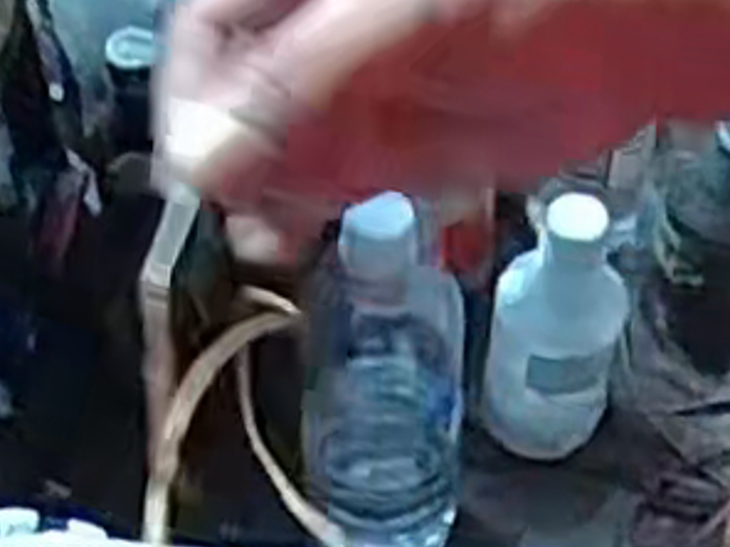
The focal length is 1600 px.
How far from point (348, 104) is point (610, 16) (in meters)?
0.061

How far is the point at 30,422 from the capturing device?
0.844 metres

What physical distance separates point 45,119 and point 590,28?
622mm

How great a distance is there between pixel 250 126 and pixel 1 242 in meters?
0.560

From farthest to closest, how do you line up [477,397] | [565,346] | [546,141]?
[477,397] → [565,346] → [546,141]

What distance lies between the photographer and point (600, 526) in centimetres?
84.9

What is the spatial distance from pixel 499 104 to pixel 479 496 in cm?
53.9

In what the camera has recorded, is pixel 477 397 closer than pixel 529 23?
No

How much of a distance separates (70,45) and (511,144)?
23.76 inches

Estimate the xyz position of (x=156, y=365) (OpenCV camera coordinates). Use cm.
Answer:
(-4.1, 1.8, 32.3)

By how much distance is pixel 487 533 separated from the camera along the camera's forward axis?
2.803 ft

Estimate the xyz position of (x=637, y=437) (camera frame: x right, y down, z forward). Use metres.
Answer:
(0.151, 0.091, 0.875)

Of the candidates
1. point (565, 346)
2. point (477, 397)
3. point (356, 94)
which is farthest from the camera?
point (477, 397)

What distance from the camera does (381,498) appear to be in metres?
0.812

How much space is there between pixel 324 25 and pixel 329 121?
0.070 ft

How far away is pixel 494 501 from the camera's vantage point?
86.4 cm

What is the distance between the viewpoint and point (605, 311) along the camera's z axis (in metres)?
0.795

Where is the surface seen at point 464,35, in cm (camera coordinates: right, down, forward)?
(2.1, -5.0, 33.4)

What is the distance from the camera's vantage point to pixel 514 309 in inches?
31.28

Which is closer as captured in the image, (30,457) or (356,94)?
(356,94)

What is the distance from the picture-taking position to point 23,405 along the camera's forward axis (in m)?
0.845

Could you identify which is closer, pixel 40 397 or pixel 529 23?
pixel 529 23

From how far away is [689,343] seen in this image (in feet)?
2.919
